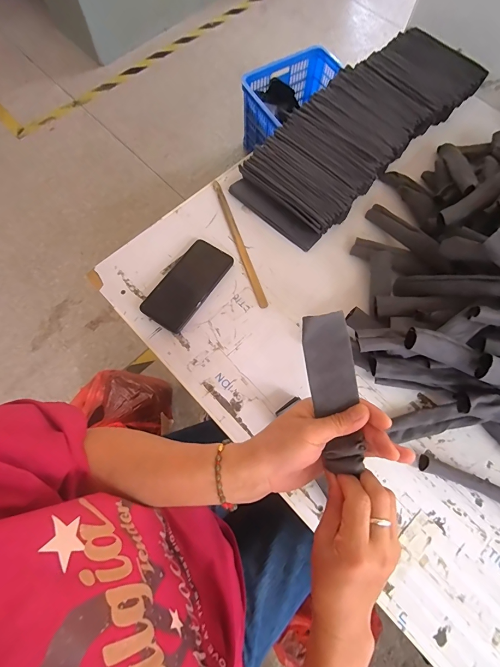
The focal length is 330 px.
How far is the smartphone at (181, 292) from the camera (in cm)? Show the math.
Edge pixels: (216, 247), (157, 322)
True size parallel to the image plane ≈ 16.1 cm
Size in pixels = √((216 − 157)² + (322 − 247)²) = 95 px
Distance = focal length × true size / size in pixels = 330 × 16.1 / 95 = 55.9 cm
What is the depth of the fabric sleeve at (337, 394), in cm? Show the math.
Edge pixels: (321, 315), (348, 474)
True size parallel to the image plane ≈ 15.5 cm
Size in pixels = √((348 − 321)² + (474 − 315)²) = 161 px
Distance = focal length × true size / size in pixels = 330 × 15.5 / 161 = 31.8 cm
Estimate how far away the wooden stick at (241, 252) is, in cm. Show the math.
Edge pixels: (214, 181), (265, 308)
True size parallel to the image plane ≈ 24.3 cm
Size in pixels = √((265 − 214)² + (308 − 181)²) = 137 px
Distance = focal length × true size / size in pixels = 330 × 24.3 / 137 = 58.5 cm
